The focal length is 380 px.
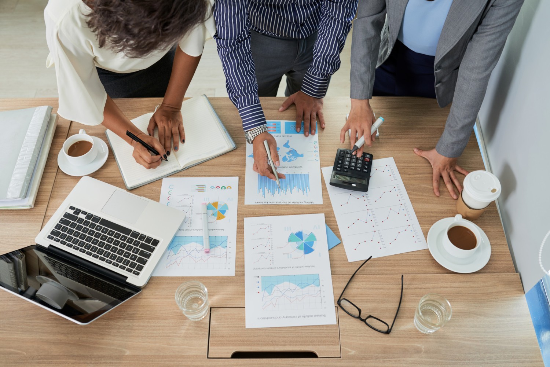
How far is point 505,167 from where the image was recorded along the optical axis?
3.72ft

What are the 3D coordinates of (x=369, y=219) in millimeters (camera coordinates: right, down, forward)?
(272, 104, 1095)

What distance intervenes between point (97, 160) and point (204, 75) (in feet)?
5.38

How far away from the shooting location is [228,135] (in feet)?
4.12

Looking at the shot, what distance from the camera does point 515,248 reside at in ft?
3.43

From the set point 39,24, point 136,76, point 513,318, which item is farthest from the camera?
point 39,24

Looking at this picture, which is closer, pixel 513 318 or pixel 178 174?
pixel 513 318

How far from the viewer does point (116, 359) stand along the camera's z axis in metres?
0.90

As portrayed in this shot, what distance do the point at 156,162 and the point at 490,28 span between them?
3.35ft

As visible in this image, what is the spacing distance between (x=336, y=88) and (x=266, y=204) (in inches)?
67.4

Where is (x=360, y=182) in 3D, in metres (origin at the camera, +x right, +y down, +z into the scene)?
(0.26, 0.00, 1.14)

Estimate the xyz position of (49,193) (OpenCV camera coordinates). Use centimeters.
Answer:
(-68, 3, 114)

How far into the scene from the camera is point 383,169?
120 centimetres

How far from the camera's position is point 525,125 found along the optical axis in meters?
1.05

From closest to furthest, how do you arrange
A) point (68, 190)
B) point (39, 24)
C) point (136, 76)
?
1. point (68, 190)
2. point (136, 76)
3. point (39, 24)

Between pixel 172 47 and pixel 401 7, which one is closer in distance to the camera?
pixel 172 47

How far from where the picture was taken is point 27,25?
294 centimetres

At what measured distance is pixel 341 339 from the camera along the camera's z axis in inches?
36.2

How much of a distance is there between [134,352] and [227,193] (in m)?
0.48

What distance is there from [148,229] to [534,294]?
1006 mm

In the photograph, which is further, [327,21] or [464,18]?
[327,21]

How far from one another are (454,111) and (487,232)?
37 cm

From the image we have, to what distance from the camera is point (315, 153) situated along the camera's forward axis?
1.23 meters
